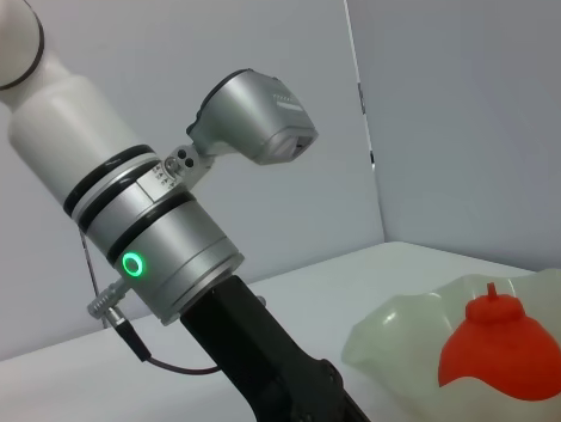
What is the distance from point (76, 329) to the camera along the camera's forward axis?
0.873 metres

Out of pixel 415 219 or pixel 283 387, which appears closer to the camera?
pixel 283 387

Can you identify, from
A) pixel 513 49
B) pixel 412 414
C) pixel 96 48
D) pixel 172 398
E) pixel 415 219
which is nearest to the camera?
pixel 412 414

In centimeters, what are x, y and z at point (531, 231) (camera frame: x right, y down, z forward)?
(27.5, 2.2, 78.3)

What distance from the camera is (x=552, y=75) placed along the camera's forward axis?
701mm

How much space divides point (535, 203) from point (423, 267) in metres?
0.161

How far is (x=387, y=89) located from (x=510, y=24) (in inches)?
9.14

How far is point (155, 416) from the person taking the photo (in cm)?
59.8

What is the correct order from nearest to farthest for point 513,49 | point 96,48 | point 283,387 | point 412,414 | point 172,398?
point 283,387 → point 412,414 → point 172,398 → point 513,49 → point 96,48

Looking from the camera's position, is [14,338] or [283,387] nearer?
[283,387]

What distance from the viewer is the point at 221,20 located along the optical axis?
2.938ft

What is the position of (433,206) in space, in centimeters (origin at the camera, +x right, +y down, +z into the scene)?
(19.8, -0.6, 92.2)

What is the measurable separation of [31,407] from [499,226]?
52.7 cm

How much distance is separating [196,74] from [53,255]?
0.272m

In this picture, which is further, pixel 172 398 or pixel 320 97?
pixel 320 97

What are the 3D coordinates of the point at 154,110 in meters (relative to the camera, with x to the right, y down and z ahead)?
(-0.150, -0.120, 0.875)

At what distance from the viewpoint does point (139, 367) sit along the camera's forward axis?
2.358 feet

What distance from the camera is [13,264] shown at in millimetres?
836

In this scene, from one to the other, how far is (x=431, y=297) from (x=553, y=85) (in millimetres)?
265

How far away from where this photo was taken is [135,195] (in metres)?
0.373

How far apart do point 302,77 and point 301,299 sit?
0.302m

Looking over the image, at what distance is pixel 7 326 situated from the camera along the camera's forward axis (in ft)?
2.758

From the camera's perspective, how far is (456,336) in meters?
0.495
